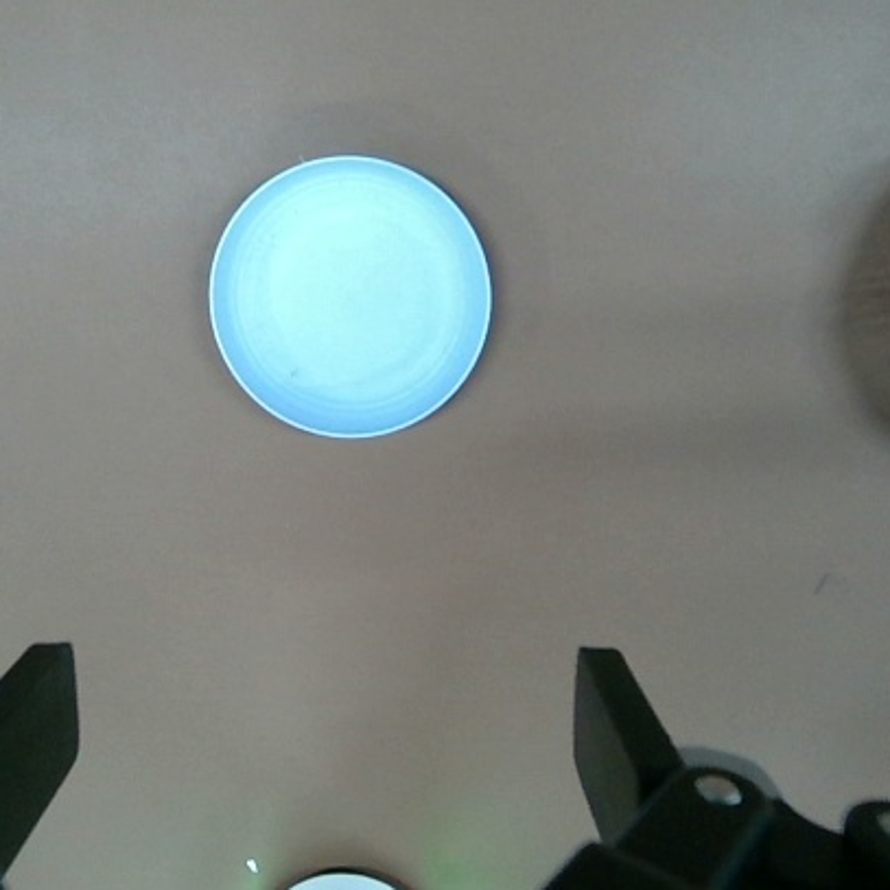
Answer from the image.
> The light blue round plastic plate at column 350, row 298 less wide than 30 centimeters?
yes
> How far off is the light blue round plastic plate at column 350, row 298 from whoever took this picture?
61.0 centimeters
